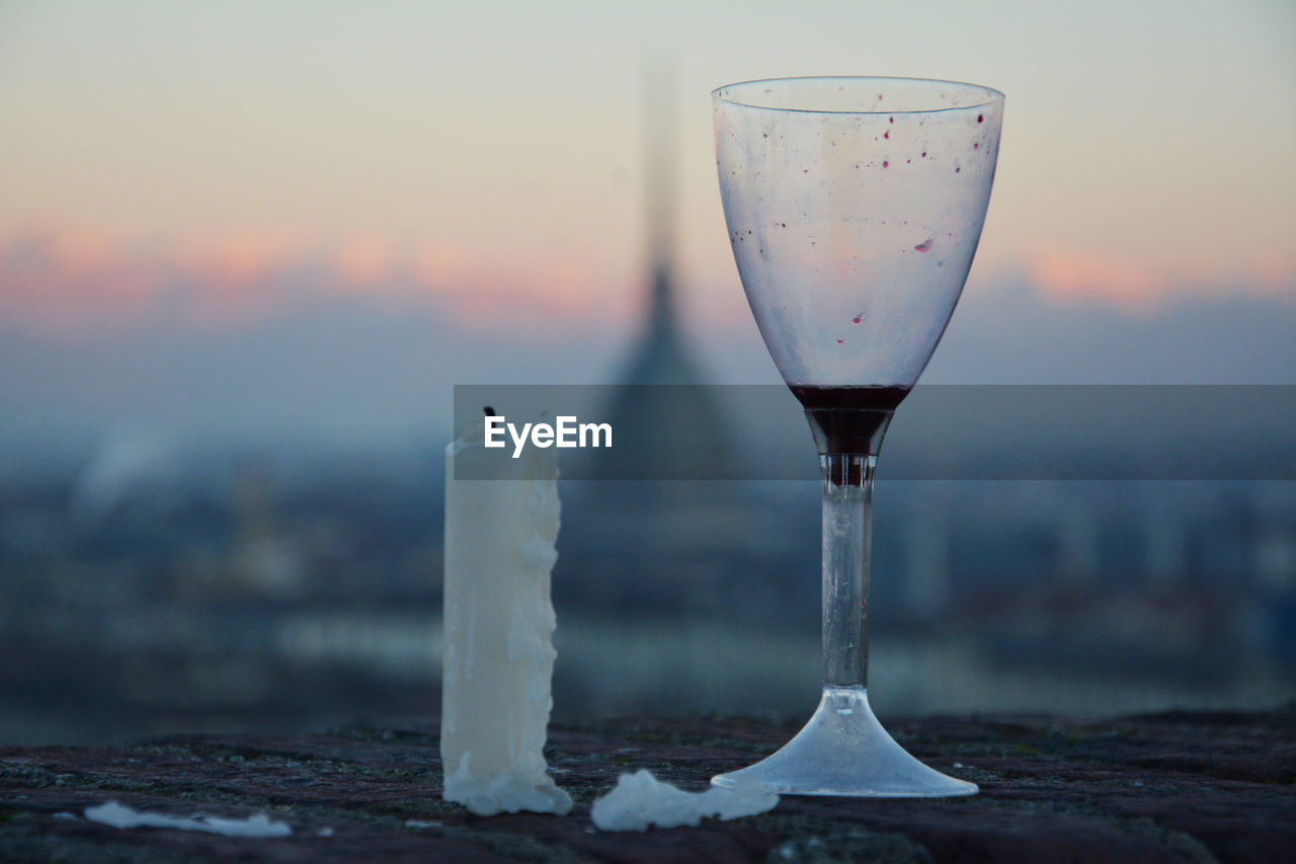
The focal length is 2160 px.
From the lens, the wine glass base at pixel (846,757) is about 473 millimeters away.
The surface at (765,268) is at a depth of 478 millimeters.
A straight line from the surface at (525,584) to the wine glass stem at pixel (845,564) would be 87 millimeters long.
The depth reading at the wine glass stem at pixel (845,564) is 482 millimeters.
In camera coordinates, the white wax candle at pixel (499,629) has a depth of 427 millimeters.
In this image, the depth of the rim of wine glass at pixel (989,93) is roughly 484 millimeters.
